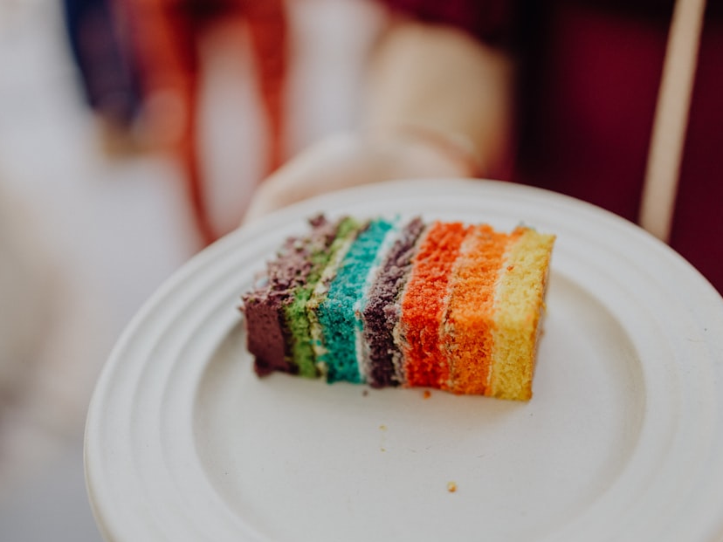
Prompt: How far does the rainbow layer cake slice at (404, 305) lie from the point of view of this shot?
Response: 311 millimeters, roughly.

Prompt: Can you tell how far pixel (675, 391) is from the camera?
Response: Pixel (675, 391) sits about 287 millimeters away.

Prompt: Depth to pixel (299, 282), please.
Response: Roughly 324 millimeters from the viewpoint.

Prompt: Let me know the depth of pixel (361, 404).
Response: It's 320 millimeters away.

